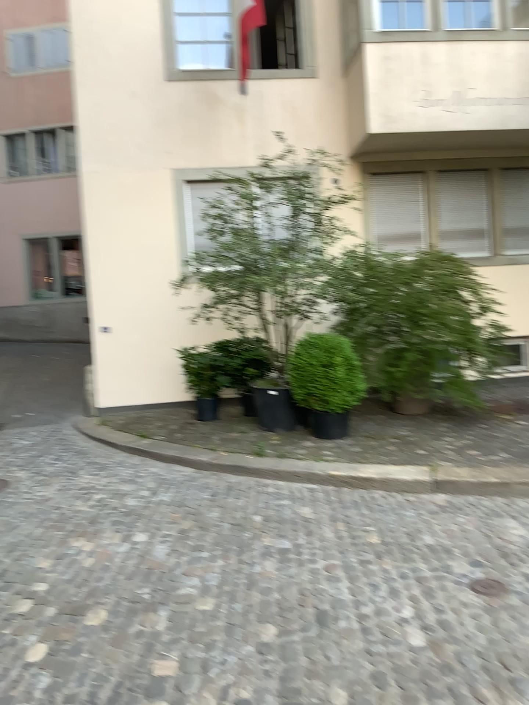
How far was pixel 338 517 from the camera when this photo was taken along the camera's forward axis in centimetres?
401

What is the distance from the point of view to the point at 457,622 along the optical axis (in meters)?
2.63

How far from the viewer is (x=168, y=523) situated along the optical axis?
4.03 m

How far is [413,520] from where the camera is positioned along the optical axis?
3908mm

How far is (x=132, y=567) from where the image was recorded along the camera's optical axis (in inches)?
132

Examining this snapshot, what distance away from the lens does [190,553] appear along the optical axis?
11.5 ft

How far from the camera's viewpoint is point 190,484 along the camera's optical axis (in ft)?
16.1

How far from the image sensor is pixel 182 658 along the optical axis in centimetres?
248

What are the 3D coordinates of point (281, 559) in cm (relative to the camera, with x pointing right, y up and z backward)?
(9, -120, -338)

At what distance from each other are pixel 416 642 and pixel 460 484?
228 centimetres

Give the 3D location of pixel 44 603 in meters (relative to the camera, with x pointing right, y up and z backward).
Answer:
(-1.13, -1.29, -3.01)

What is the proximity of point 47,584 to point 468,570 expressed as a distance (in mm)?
2284

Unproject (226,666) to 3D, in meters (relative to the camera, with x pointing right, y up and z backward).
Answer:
(-0.16, -1.29, -2.41)

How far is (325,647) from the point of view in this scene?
250 cm
